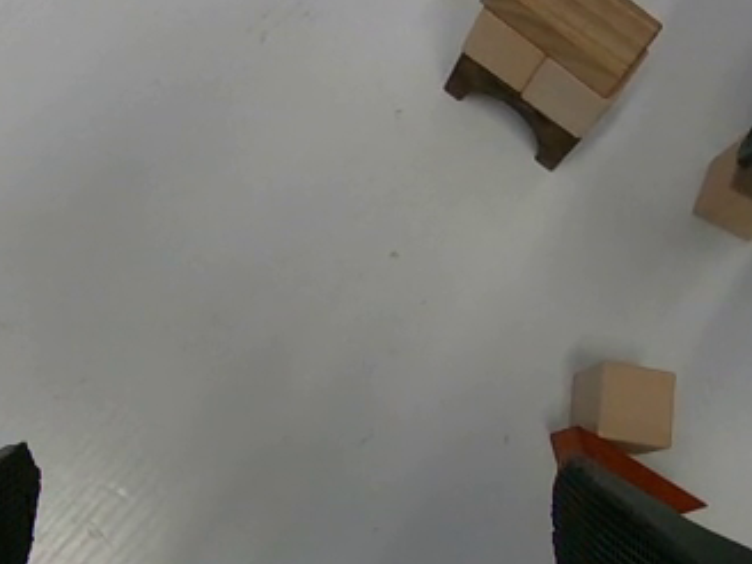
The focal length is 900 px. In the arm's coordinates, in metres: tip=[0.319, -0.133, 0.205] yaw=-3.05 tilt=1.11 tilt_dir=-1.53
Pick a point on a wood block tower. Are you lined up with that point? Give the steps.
Wood block tower: at (558, 44)
Spot straight below the gripper: (254, 527)
Error right in the picture ≈ 0.101 m
Error up in the picture ≈ 0.169 m
Picture right, in the arm's axes = (cos(yaw), sin(yaw)) = (cos(-3.05), sin(-3.05)) = (-0.996, -0.091)
Picture up, in the arm's axes = (-sin(yaw), cos(yaw)) = (0.091, -0.996)
Move = error right · picture right + error up · picture up = 0.101 · (-0.996, -0.091) + 0.169 · (0.091, -0.996) = (-0.085, -0.178) m
Target = tip + move = (0.319, -0.133) + (-0.085, -0.178) = (0.234, -0.311) m
Distance to move = √((-0.085)² + (-0.178)²) = 0.197 m
Lined up (within 0.02 m)? 0.197 ≥ 0.02, so no
